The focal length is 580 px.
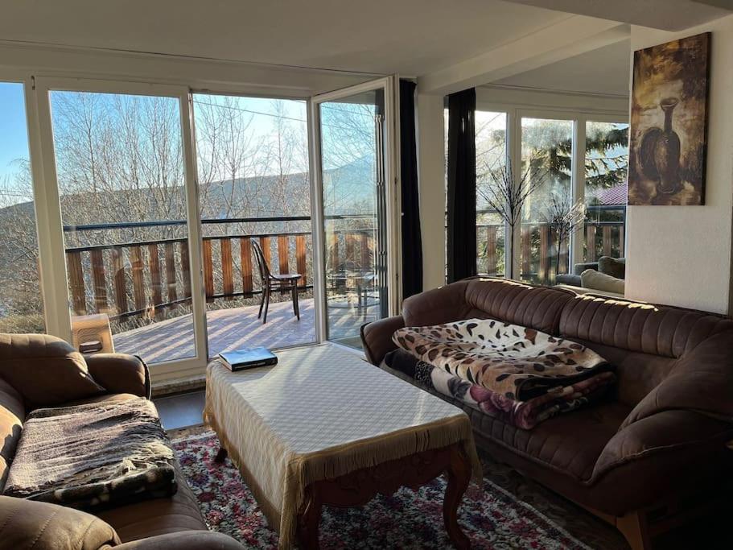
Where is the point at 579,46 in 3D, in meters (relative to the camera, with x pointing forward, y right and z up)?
(3.52, 1.29, 1.38)

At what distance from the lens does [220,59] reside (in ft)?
13.6

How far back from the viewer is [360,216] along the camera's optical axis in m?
4.78

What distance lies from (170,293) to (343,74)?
2193 millimetres

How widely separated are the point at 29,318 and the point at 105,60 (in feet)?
5.89

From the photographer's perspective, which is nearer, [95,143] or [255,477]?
[255,477]

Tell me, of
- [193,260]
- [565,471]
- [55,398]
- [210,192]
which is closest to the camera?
[565,471]

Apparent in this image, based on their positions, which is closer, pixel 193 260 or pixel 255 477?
pixel 255 477

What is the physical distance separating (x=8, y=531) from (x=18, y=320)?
3262 millimetres

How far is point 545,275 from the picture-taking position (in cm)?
611

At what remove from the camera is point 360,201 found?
4.77m

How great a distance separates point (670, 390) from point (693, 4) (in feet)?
5.42

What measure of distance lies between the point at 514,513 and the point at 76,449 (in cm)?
175

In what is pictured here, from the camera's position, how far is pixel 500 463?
2.94m

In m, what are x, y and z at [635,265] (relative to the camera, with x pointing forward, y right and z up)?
(3.17, 1.46, 0.05)

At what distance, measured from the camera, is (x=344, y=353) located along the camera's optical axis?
10.4ft

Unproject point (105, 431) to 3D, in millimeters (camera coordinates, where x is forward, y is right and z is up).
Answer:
(2266, -1016, -606)

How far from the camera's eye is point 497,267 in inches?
229

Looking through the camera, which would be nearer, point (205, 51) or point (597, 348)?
point (597, 348)

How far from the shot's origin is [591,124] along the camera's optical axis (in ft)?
20.2

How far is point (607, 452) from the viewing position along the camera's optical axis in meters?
2.13

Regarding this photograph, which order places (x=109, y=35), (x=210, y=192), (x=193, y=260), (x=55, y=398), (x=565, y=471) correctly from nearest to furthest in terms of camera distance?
(x=565, y=471) → (x=55, y=398) → (x=109, y=35) → (x=193, y=260) → (x=210, y=192)

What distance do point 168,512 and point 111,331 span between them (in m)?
2.73
